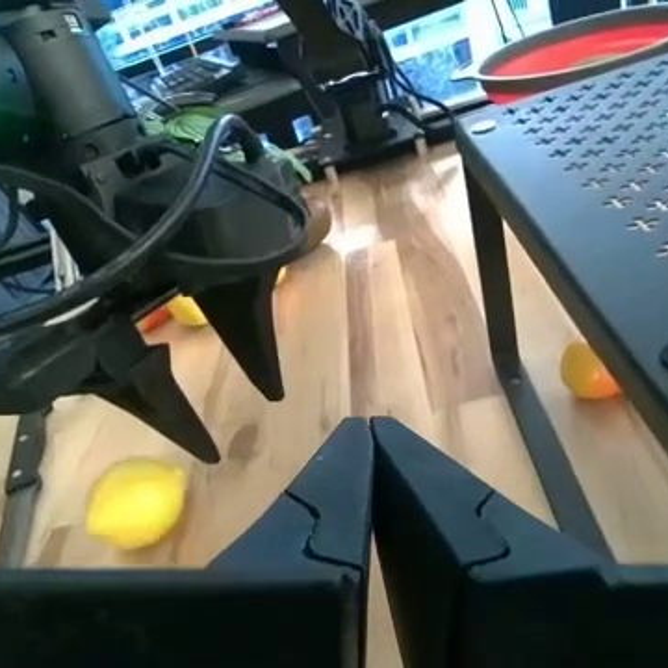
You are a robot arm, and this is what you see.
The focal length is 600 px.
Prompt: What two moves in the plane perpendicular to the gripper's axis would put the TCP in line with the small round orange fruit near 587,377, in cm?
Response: Move 11.8 cm to the right and 6.6 cm down.

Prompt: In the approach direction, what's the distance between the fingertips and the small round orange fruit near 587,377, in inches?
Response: 6.6 in.

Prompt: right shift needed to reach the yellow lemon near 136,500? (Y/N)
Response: N

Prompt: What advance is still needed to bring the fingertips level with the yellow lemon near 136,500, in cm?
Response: 15.8 cm along the approach axis.

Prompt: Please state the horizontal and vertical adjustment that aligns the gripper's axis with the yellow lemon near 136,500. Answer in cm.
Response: To line the gripper up with the yellow lemon near 136,500 in its own frame, it should move 10.3 cm to the left and 13.0 cm down.

